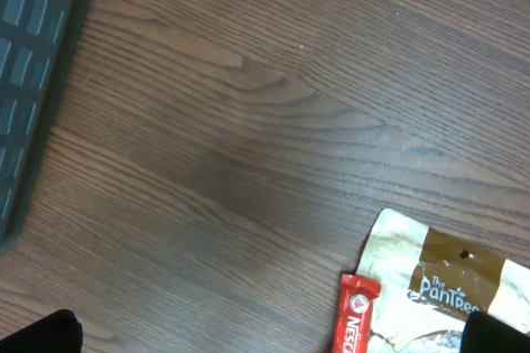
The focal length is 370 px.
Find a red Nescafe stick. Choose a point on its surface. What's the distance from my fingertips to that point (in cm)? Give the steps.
Where the fingertips would meet: pixel (263, 331), depth: about 9.5 cm
Red Nescafe stick: pixel (359, 287), depth: about 30.9 cm
Ahead = object depth - fingertip depth = 30.9 - 9.5 = 21.4 cm
Right of the fingertips: about 7.9 cm
Down from the fingertips: about 3.9 cm
Straight-line distance = sqrt(ahead^2 + right^2 + down^2) = sqrt(21.4^2 + 7.9^2 + 3.9^2) = 23.1 cm
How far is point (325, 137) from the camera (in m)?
0.312
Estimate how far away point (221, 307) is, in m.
0.337
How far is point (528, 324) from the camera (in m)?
0.308
